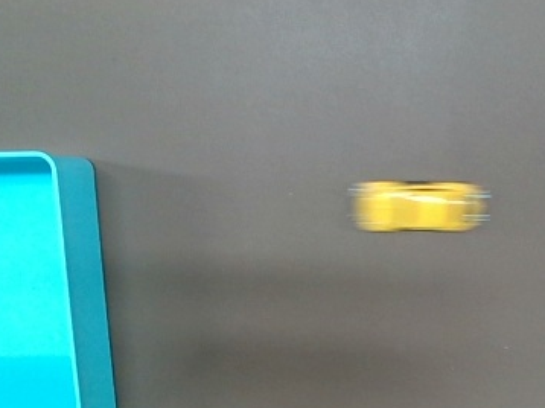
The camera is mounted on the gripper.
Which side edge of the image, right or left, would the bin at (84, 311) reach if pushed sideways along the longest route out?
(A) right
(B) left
A
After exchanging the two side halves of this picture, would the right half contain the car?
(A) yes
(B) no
B
